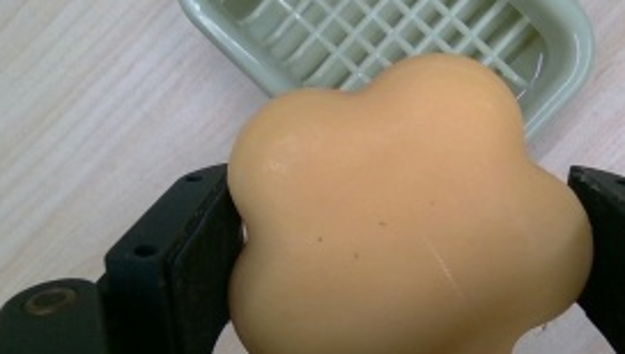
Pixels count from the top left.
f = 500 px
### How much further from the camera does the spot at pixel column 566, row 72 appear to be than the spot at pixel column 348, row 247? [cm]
7.3

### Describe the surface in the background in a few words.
Pale, wood-grained surface

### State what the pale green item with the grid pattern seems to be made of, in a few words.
Smooth plastic

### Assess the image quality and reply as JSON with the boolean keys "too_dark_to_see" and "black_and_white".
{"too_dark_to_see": false, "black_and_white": false}

